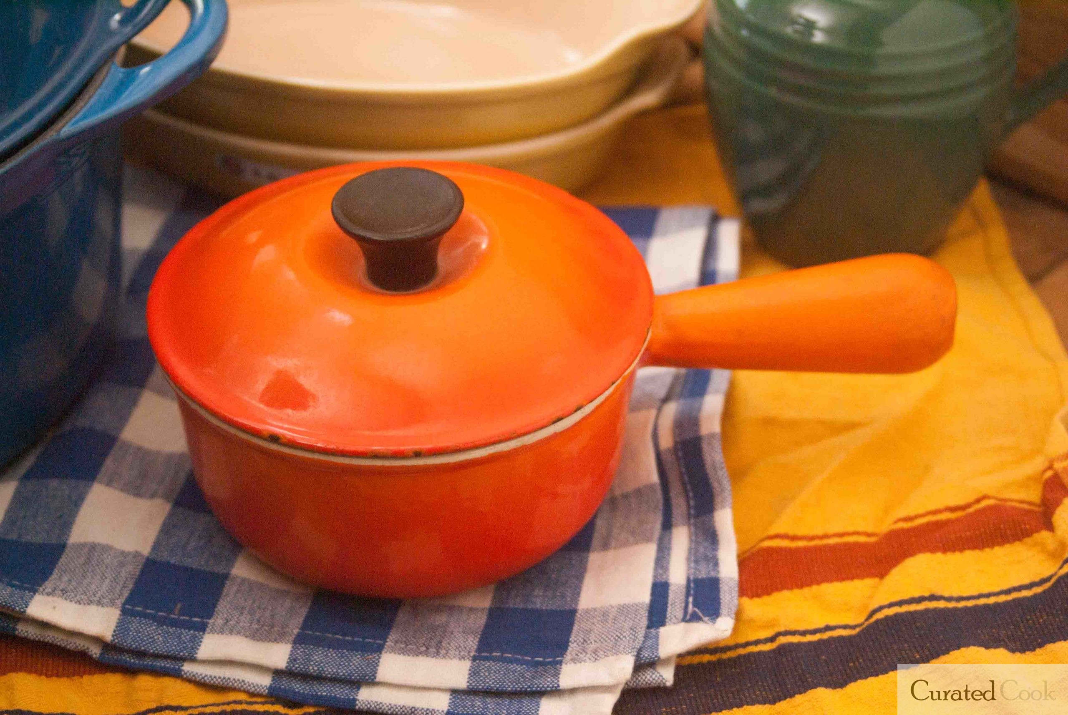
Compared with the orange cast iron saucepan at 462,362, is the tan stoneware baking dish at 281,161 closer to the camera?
No
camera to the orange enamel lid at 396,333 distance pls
Around 48.8cm
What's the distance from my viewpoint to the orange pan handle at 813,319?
Around 54.5cm
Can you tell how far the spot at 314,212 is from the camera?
Around 53.4cm
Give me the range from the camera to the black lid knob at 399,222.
Around 48.7cm
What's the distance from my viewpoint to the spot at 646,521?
Around 58.3cm
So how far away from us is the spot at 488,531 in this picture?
Around 51.1cm
